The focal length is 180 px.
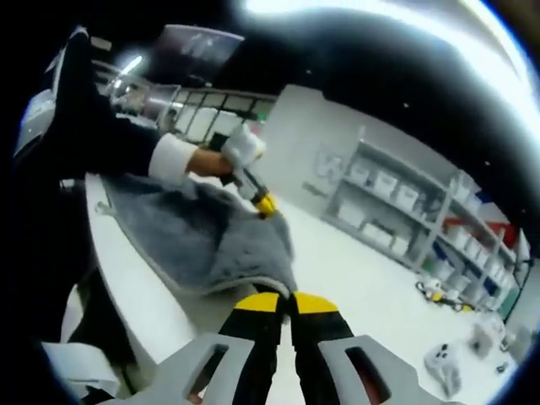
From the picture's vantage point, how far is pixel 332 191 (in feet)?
7.235

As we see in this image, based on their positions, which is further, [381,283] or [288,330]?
[381,283]

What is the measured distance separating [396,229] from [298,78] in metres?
3.107

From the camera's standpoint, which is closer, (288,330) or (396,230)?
(288,330)

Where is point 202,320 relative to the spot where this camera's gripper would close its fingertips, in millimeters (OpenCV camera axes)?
(-90, 54, 14)

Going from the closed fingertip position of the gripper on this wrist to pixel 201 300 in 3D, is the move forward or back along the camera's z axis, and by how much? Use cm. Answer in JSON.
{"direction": "forward", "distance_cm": 3.7}

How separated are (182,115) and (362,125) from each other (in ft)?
16.760

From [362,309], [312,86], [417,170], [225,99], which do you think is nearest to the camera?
[362,309]

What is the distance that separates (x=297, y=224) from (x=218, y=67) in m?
0.871

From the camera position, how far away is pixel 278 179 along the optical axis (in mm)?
3015

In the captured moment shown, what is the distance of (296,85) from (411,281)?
135.39 inches

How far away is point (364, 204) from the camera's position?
8.531 feet

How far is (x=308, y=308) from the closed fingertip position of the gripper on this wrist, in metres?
0.042

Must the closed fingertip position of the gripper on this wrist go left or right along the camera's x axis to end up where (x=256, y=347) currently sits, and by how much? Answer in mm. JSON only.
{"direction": "left", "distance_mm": 21}

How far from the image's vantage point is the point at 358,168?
2201mm

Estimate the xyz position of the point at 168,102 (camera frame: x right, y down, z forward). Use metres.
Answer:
(-0.560, -0.534, 0.631)

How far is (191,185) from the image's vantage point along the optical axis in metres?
0.488

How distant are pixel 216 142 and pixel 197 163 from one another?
12.701 ft

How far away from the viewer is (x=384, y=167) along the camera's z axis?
7.916ft

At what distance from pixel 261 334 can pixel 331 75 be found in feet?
10.091

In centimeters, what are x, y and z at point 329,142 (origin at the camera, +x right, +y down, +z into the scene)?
(79.4, -114.1, 276.1)

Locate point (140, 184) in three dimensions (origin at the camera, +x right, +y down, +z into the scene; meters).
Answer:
(-0.343, -0.064, 0.332)

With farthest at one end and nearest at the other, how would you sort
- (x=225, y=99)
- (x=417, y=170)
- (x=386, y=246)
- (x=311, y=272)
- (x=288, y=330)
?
(x=225, y=99) → (x=386, y=246) → (x=417, y=170) → (x=311, y=272) → (x=288, y=330)

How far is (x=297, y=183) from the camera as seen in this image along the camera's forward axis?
296.4cm

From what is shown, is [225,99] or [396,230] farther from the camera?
[225,99]

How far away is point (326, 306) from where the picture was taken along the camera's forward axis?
0.282 ft

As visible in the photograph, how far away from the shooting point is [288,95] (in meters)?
2.823
